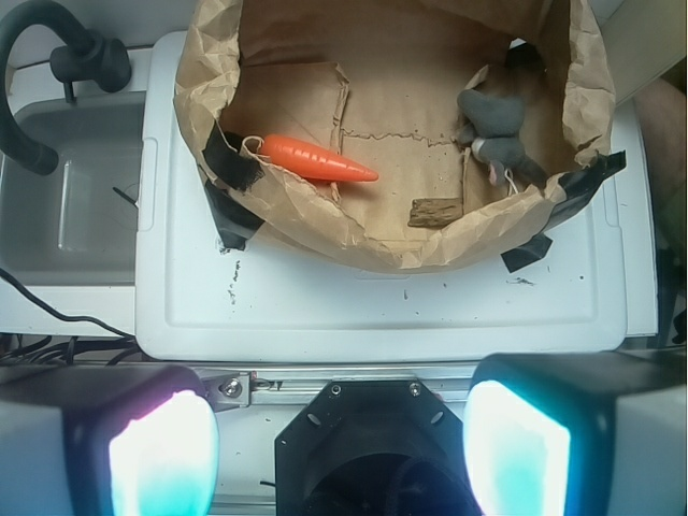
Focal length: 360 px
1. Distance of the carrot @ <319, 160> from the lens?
Around 29.9 cm.
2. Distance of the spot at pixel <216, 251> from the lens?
Around 34.1 cm.
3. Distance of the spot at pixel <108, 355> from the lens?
Around 35.1 cm.
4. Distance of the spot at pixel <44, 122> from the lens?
Around 37.2 cm.
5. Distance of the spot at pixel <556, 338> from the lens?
Around 33.0 cm.
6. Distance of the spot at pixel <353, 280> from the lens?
Around 33.6 cm.
